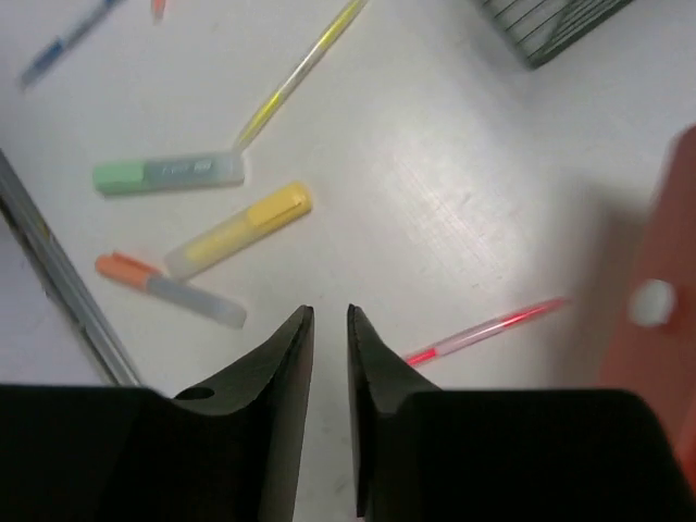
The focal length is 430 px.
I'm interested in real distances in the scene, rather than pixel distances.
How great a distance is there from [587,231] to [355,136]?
0.581 feet

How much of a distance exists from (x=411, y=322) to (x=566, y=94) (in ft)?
0.638

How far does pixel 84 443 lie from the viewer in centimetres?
3.1

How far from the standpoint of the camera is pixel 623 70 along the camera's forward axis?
0.293 meters

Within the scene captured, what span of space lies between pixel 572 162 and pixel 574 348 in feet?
0.424

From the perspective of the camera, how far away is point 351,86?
1.035ft

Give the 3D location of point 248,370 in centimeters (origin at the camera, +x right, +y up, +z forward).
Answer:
(-2.1, -2.1, 8.9)

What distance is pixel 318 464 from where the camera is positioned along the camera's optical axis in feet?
1.017

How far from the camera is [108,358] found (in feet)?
1.089

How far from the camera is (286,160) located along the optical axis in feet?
1.049

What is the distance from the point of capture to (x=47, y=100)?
0.345 meters

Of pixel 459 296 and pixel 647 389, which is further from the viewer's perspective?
pixel 459 296

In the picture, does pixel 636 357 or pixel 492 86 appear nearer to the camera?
pixel 636 357

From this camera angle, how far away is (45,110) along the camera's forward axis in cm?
34.5

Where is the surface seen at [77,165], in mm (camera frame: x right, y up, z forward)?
(-218, 82, 340)

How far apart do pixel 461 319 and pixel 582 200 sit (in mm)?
117

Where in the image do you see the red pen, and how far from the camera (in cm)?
(491, 327), 29.8 cm
